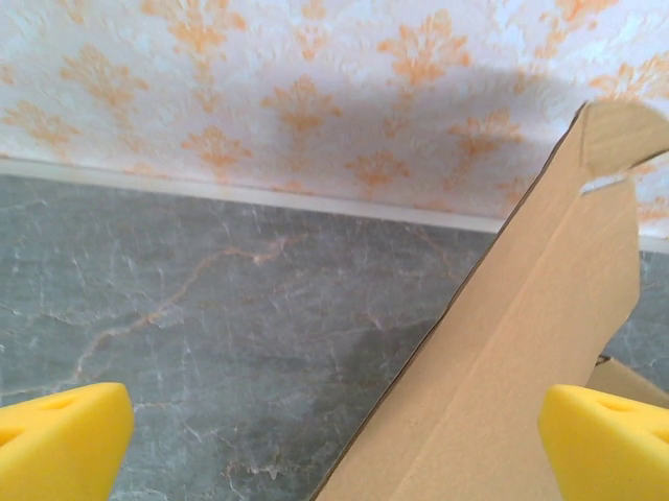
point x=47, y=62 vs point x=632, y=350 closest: point x=47, y=62
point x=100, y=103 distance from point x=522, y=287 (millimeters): 318
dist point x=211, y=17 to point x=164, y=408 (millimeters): 266
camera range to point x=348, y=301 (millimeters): 352
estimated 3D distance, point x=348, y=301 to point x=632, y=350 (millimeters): 265
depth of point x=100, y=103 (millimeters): 312
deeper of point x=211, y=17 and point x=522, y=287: point x=211, y=17
